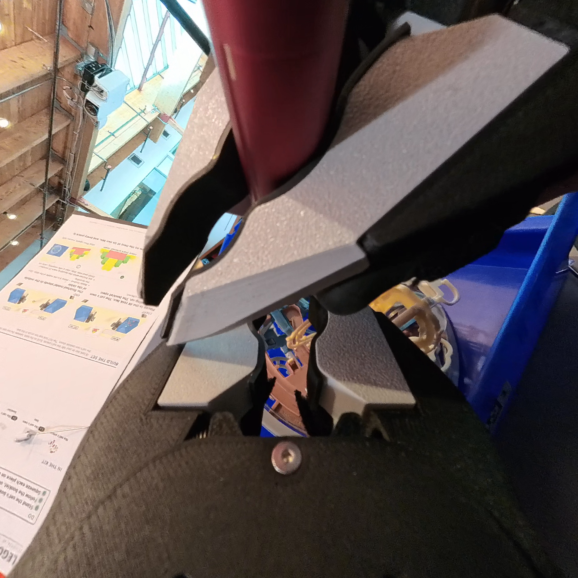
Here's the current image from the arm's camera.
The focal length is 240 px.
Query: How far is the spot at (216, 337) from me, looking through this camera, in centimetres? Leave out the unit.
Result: 8.2
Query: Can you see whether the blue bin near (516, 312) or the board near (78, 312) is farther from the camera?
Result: board
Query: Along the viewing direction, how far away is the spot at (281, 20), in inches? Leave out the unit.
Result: 1.4
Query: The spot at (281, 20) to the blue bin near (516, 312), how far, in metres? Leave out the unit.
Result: 0.158
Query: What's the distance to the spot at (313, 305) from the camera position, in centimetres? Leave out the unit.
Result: 10.2
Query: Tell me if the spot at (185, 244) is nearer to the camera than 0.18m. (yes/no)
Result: Yes.
